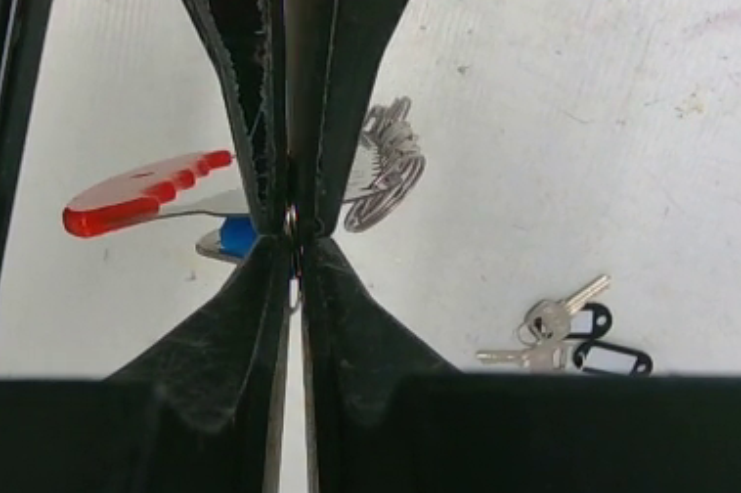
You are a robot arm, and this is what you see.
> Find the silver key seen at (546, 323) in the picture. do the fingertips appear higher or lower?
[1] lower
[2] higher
2
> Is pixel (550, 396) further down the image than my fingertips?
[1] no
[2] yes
2
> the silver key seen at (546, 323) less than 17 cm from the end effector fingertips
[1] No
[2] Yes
1
